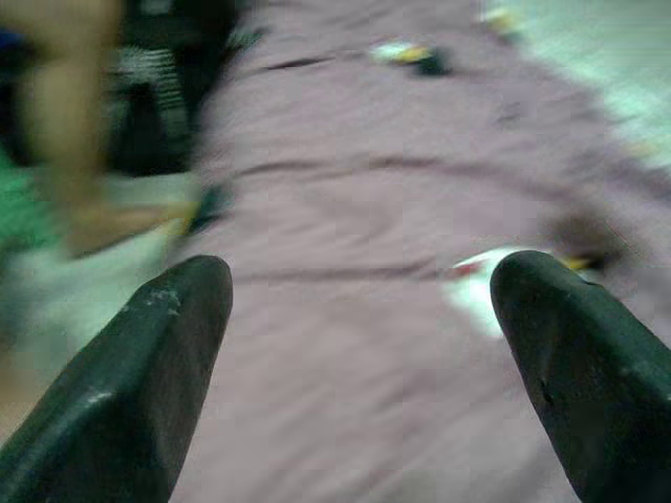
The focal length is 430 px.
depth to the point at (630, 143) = 19.7 inches
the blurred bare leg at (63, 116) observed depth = 32.1 inches
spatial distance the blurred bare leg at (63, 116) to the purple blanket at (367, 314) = 32.4 inches
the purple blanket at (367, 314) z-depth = 10.7 inches
